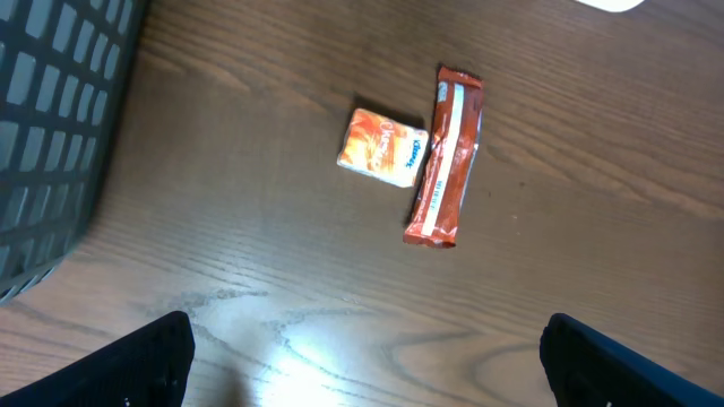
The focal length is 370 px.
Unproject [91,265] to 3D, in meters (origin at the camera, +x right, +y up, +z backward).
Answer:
(-0.251, -0.056, -0.333)

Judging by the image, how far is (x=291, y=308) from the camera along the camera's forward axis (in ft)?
1.185

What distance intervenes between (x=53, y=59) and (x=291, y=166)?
0.607 feet

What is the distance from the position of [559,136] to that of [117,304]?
47.1 cm

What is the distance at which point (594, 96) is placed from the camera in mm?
393

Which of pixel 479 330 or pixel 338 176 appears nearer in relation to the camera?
pixel 338 176

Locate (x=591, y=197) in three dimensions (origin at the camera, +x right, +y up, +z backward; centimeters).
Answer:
(24.7, 0.8, -39.9)

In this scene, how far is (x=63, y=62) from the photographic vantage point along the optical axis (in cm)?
22.8

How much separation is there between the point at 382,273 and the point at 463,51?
9.38 inches

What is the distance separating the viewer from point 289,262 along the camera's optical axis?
0.358m

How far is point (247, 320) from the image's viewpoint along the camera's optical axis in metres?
0.356

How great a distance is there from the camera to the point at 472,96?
35.0 cm

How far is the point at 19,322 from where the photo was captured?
32.8 cm

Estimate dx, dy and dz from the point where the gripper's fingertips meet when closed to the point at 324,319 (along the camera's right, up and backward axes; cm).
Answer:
(-4.0, -8.1, -27.1)

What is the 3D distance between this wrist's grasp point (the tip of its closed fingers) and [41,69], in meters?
0.244

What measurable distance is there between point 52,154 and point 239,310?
0.645 ft

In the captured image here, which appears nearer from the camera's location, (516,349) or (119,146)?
(119,146)

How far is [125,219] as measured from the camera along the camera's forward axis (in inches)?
13.19

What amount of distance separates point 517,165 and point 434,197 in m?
0.106

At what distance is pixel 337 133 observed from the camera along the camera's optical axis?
0.357m

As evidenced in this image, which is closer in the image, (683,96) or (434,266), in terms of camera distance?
(434,266)

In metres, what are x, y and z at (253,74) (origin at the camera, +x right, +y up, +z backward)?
(-0.104, 0.122, -0.343)

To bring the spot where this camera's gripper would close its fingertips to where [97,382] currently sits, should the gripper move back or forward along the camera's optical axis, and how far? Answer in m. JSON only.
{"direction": "back", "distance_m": 0.030}

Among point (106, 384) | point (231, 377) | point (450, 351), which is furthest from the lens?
point (450, 351)

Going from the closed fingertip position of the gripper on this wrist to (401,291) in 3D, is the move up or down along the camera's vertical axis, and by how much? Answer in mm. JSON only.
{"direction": "down", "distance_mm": 55}

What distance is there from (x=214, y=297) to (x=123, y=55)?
22.8 centimetres

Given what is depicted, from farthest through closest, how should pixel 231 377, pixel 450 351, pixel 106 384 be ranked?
1. pixel 450 351
2. pixel 231 377
3. pixel 106 384
